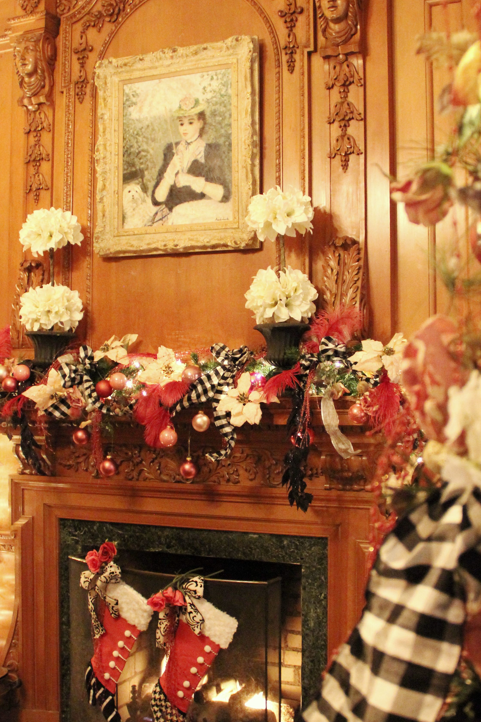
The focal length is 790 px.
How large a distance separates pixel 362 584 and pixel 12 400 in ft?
5.37

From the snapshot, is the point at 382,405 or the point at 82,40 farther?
the point at 82,40

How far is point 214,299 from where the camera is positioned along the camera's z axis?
3.44m

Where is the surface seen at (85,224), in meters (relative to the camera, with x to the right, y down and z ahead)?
(-0.72, -0.63, 3.71)

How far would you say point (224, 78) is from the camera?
3.42 meters

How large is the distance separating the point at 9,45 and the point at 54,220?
44.4 inches

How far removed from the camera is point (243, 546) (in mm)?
3277

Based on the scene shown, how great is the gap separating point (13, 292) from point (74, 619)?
1.56m

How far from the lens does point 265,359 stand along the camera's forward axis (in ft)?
10.0

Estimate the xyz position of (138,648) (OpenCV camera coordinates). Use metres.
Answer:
(-0.42, 1.19, 3.31)

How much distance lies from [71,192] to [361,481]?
191 centimetres

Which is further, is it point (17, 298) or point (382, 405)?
point (17, 298)

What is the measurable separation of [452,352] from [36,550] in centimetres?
326

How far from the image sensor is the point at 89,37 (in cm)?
376

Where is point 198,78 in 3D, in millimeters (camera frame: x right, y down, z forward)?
(-185, -1232, 3476)

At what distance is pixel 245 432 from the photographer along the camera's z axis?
322 cm

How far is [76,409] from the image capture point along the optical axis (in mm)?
3289

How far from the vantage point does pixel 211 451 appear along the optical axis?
325 cm

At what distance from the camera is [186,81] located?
138 inches

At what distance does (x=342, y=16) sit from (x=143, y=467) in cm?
204
